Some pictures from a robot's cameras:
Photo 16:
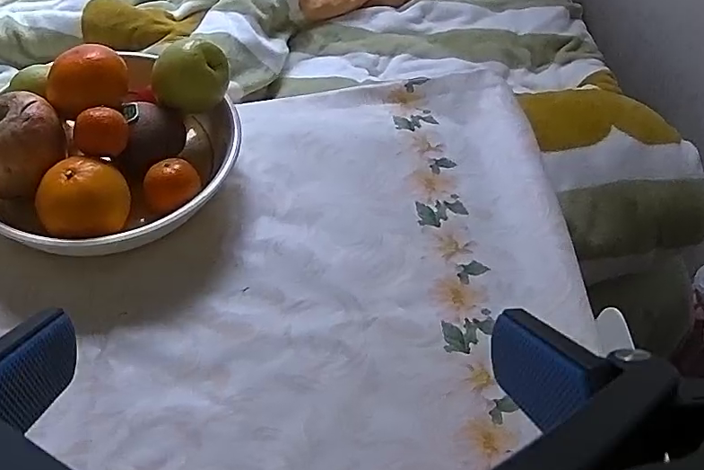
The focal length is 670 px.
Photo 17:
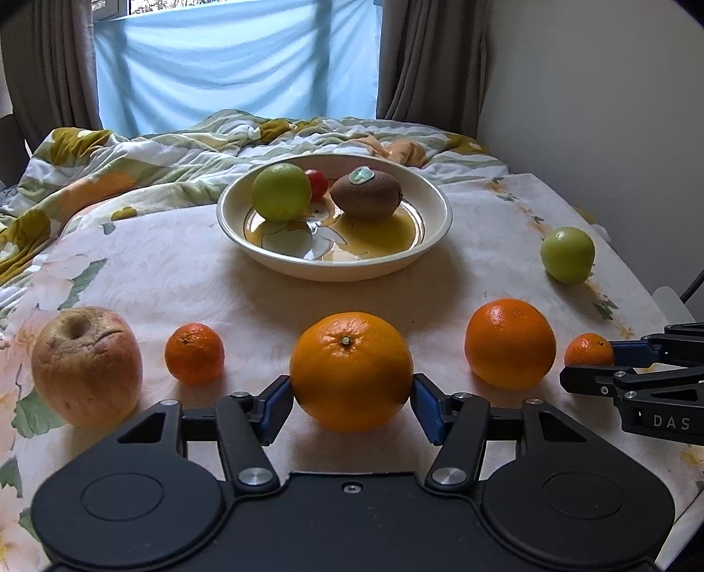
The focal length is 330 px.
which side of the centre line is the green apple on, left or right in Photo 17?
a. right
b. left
a.
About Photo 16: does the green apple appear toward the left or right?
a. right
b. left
b.
